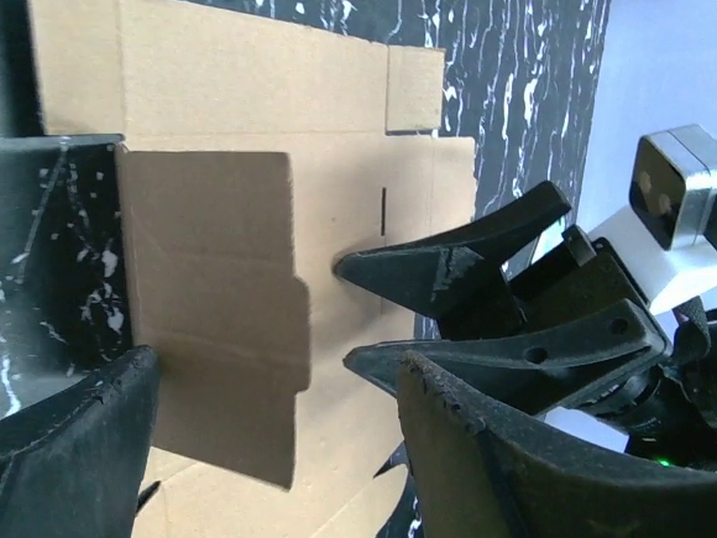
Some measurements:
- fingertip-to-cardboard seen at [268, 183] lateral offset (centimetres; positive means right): -0.1
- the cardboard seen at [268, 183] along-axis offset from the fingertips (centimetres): 2.0
